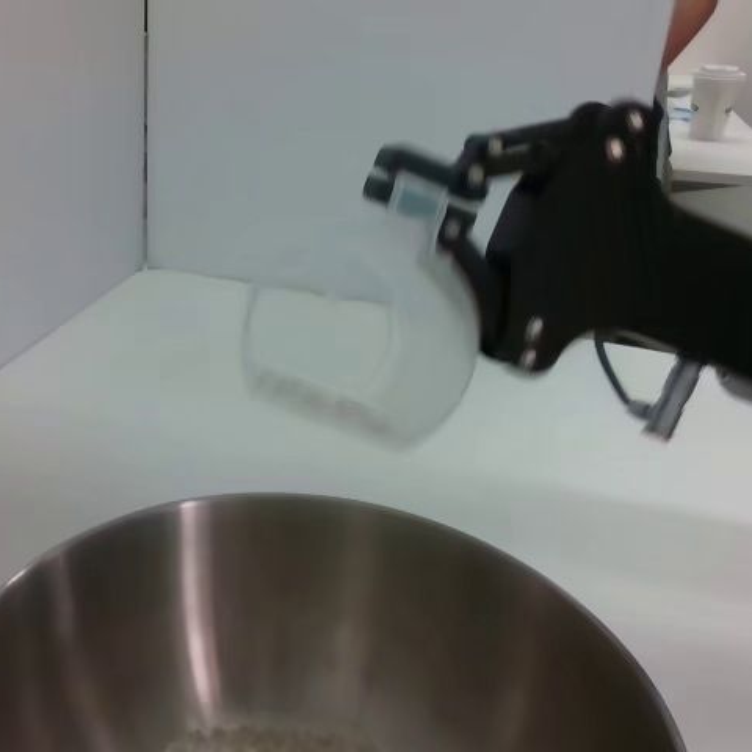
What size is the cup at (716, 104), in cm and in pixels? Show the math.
Real size ≈ 12.5 cm
Edge pixels: (713, 139), (720, 66)
Apparent size = sqrt((720 - 713)^2 + (139 - 66)^2) = 73 px
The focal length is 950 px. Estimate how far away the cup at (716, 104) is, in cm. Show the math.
Distance from the camera = focal length * real size / apparent size = 950 * 12.5 / 73 = 162.7 cm
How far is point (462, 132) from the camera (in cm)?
74.1
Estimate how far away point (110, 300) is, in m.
0.795
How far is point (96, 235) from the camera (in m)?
0.768
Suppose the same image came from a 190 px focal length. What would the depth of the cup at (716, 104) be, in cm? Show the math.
Distance from the camera = focal length * real size / apparent size = 190 * 12.5 / 73 = 32.5 cm
